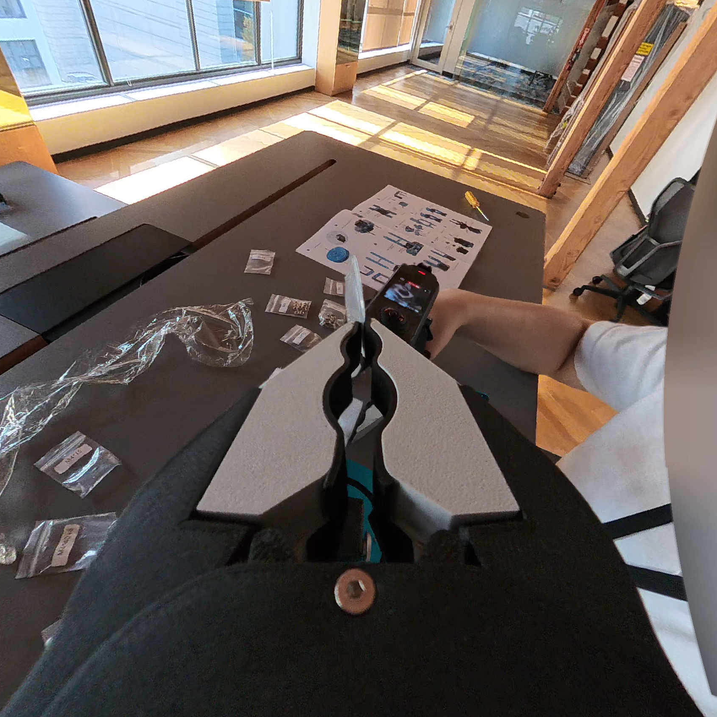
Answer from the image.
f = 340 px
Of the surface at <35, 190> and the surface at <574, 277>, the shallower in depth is the surface at <35, 190>.
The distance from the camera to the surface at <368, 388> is 44.4cm.
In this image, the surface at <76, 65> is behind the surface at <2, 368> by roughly 256.6cm.
